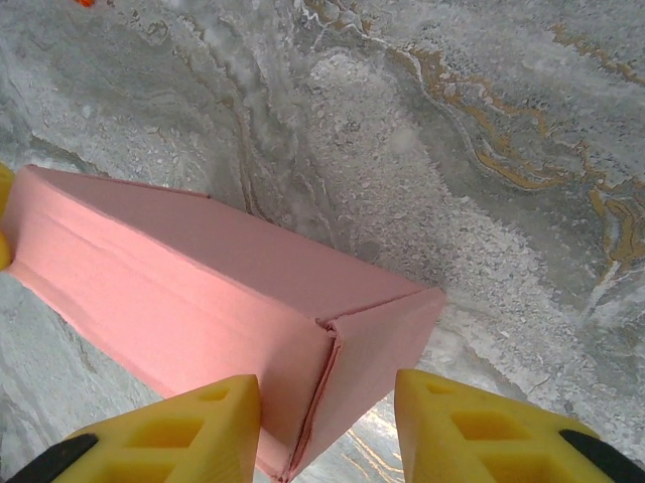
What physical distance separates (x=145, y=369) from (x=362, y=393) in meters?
0.07

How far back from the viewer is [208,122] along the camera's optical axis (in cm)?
24.3

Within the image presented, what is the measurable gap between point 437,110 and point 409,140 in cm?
1.8

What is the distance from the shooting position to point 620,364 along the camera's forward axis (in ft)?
0.47

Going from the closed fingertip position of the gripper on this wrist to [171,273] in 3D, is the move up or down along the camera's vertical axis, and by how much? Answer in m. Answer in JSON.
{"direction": "up", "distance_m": 0.027}

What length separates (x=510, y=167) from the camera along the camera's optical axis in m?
0.16

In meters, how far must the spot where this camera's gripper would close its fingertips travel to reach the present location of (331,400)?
0.004

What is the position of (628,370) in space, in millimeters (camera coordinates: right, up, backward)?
(110, -47, -141)

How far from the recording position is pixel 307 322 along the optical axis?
3.55 inches

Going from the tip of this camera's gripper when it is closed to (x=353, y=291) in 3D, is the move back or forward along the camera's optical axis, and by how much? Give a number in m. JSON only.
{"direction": "forward", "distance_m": 0.033}

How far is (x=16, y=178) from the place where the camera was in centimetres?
15.3

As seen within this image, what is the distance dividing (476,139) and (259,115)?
0.392 feet

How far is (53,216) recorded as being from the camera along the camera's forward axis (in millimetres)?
140

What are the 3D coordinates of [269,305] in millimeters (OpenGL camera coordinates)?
(-13, -15, -95)

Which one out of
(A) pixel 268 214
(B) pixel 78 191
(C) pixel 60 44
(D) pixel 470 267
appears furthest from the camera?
(C) pixel 60 44

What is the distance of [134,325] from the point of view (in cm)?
11.9

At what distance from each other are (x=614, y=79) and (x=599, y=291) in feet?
0.26

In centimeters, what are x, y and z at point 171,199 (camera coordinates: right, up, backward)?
(-7.4, 2.0, -19.0)

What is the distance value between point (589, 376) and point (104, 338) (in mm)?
173

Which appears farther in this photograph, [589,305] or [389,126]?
[389,126]

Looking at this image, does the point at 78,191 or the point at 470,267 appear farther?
the point at 470,267

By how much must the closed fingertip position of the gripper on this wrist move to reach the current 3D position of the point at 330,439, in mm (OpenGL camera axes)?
(1, -18, -13)

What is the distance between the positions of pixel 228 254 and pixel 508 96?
0.419 feet

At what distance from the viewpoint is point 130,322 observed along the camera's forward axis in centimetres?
12.0

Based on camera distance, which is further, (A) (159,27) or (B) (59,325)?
(B) (59,325)

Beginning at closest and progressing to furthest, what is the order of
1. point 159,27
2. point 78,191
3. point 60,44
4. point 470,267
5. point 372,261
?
point 78,191, point 470,267, point 372,261, point 159,27, point 60,44

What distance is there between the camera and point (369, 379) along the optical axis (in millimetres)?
118
